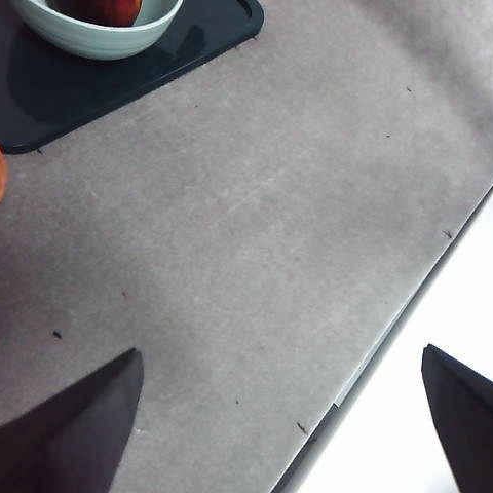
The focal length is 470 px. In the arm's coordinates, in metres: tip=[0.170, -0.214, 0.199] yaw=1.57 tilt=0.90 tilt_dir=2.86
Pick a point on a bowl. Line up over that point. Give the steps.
Bowl: pixel (103, 41)
Spot straight below the gripper: (184, 438)
Gap right in the picture ≈ -0.081 m
Gap up in the picture ≈ 0.219 m
Picture right, in the arm's axes = (cos(yaw), sin(yaw)) = (cos(1.57), sin(1.57)) = (0.001, 1.000)
Picture up, in the arm's axes = (-sin(yaw), cos(yaw)) = (-1.000, 0.001)
Move = gap right · picture right + gap up · picture up = -0.081 · (0.001, 1.000) + 0.219 · (-1.000, 0.001) = (-0.219, -0.081) m
New position = tip + move = (0.170, -0.214) + (-0.219, -0.081) = (-0.049, -0.295) m
Distance to move = √((-0.219)² + (-0.081)²) = 0.233 m
Lined up before the move (within 0.02 m)? 0.233 ≥ 0.02, so no
